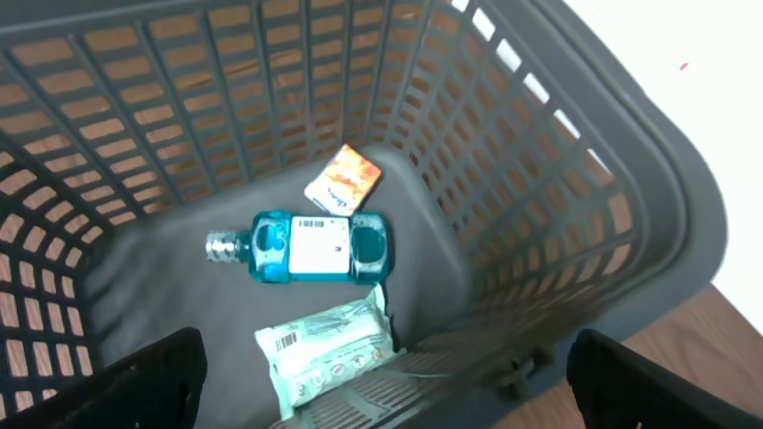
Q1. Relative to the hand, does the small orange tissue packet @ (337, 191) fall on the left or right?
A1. I'm going with left.

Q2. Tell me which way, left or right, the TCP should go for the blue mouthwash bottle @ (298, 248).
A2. I'd say left.

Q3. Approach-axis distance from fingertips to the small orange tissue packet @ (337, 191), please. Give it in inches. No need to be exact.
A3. 12 in forward.

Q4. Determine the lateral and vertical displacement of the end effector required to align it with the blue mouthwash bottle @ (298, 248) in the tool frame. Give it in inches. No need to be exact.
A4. Go 3 in left and 5 in down.

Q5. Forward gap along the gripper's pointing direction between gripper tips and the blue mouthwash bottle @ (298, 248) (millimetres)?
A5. Still 251 mm.

